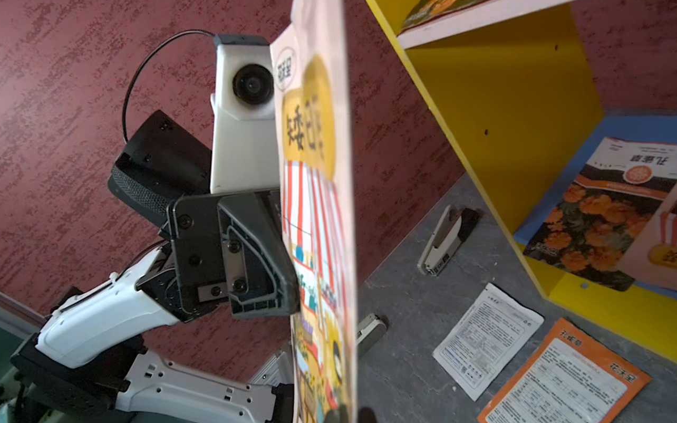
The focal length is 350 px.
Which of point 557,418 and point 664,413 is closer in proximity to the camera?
point 664,413

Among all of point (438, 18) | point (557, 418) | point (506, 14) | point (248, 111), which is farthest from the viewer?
point (557, 418)

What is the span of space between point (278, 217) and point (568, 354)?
0.433 metres

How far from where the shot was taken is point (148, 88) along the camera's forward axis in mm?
632

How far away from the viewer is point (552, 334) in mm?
461

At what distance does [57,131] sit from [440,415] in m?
0.735

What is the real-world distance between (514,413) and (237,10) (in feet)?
2.385

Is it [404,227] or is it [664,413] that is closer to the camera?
[664,413]

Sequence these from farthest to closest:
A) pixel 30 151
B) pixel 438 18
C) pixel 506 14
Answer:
pixel 30 151
pixel 438 18
pixel 506 14

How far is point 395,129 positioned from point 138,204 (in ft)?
2.023

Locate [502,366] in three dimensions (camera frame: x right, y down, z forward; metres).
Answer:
(0.229, 0.201, 0.480)

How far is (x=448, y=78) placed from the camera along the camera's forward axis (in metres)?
0.352

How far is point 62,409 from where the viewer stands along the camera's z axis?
42.0 centimetres

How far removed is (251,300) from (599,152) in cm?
44.4

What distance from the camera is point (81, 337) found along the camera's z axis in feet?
1.249

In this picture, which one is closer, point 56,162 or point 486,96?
point 486,96

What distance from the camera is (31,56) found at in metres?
0.570

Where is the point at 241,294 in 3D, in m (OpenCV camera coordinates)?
(-0.052, 0.042, 0.191)

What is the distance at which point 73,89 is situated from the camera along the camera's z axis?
1.958 feet

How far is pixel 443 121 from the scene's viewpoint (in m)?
0.363

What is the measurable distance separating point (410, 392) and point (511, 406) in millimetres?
158

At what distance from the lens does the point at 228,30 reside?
0.650m

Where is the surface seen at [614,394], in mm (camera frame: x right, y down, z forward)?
(308, 190, 378)
